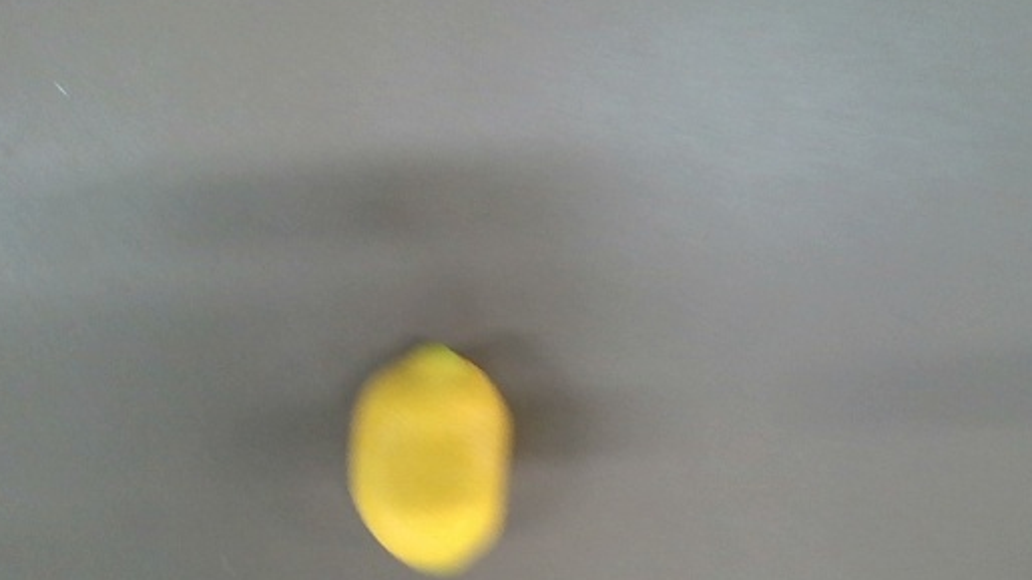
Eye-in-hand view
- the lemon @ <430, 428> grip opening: 6 centimeters
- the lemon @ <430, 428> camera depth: 28 centimeters
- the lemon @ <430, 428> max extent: 9 centimeters
